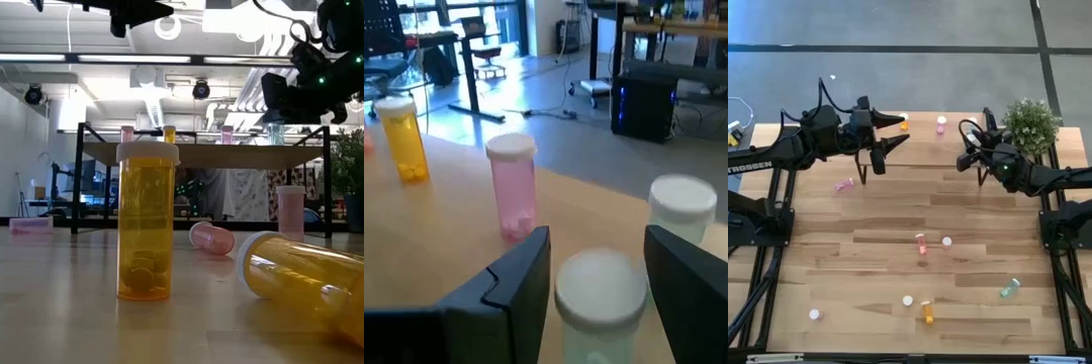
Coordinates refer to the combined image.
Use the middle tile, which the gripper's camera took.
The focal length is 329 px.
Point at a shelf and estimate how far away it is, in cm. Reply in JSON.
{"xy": [394, 234], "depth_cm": 20.3}
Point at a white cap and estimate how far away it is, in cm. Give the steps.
Location: (599, 288)
Endpoints: (555, 291), (646, 291)
Apparent size = 646 - 555 = 91 px
Actual size ≈ 2.5 cm
Distance = focal length × actual size / apparent size = 329 × 2.5 / 91 = 9.0 cm
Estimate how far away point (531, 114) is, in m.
3.146
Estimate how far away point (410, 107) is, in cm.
23.1
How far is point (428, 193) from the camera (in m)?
0.242
